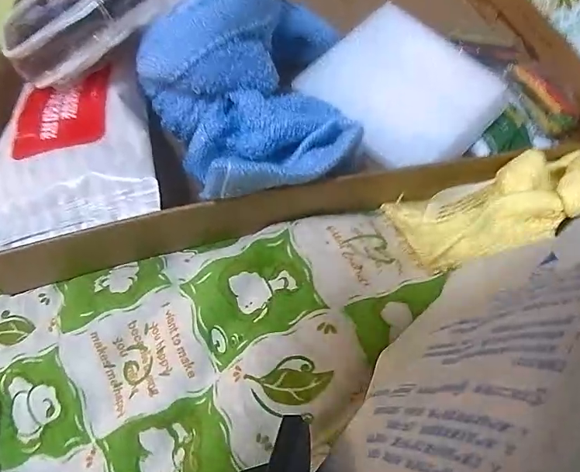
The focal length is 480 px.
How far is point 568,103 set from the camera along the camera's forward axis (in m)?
0.220

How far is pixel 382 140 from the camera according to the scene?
20.1 centimetres

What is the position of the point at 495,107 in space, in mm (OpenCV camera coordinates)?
(91, -61, 199)

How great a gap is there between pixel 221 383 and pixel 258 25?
0.135 meters

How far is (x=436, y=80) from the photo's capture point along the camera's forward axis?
20.3cm

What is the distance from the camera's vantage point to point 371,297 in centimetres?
16.8

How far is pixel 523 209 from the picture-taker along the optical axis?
15.7 cm

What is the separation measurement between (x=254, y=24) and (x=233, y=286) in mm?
103

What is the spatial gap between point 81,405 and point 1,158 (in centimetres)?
10.0

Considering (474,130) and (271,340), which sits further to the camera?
(474,130)

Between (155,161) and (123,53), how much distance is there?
4.9cm

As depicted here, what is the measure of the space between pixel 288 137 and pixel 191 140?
1.45 inches

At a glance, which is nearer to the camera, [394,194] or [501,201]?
[501,201]

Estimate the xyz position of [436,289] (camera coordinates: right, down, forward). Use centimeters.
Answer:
(5.5, 2.0, 17.2)

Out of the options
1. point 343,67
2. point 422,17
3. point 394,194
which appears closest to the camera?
point 394,194

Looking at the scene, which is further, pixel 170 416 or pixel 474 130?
pixel 474 130

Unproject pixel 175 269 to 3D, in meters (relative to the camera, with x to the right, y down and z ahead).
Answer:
(-0.043, 0.012, 0.174)

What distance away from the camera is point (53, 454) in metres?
0.134

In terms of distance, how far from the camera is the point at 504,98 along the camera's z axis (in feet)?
0.656

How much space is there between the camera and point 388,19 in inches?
8.54

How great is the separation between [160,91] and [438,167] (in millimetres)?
112

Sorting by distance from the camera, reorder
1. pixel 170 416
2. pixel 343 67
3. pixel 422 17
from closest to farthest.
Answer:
1. pixel 170 416
2. pixel 343 67
3. pixel 422 17

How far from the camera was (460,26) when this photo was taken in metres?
0.284
